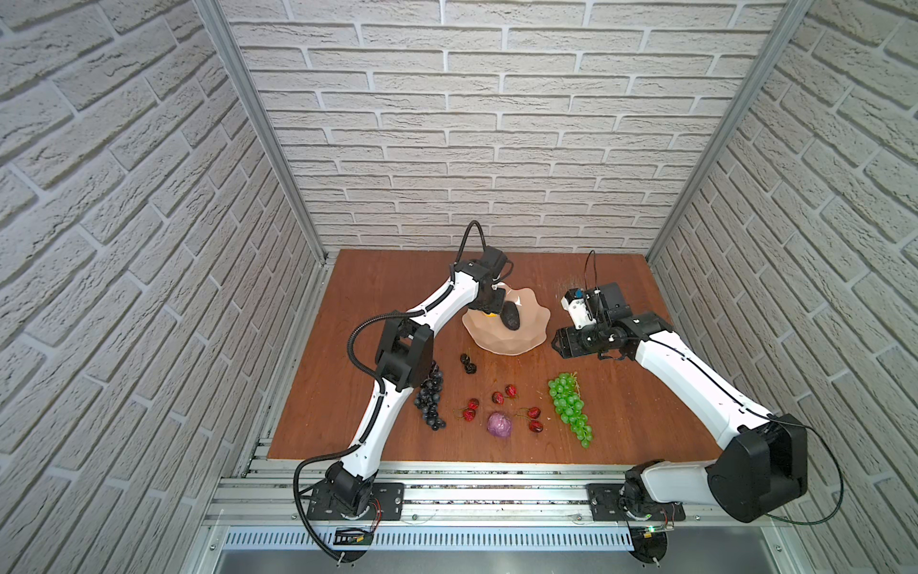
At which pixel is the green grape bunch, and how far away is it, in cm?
(565, 389), 88.4 cm
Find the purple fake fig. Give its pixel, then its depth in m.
(499, 425), 0.818 m
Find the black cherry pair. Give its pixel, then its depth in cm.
(469, 368), 94.1 cm
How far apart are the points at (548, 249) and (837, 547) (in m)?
0.97
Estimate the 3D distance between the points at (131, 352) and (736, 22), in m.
1.33
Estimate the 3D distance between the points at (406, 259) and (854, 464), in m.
1.18
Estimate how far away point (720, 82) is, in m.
0.85
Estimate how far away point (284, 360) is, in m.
1.02
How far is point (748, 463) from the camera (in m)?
0.41
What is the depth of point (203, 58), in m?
0.71
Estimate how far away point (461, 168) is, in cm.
102.7
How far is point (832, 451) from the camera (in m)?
0.65
